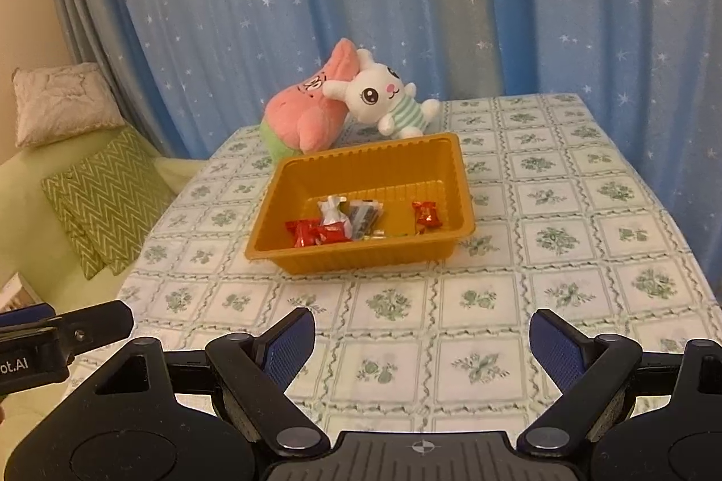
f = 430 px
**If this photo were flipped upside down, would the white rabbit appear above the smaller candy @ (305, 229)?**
no

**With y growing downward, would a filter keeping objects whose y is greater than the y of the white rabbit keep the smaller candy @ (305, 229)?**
yes

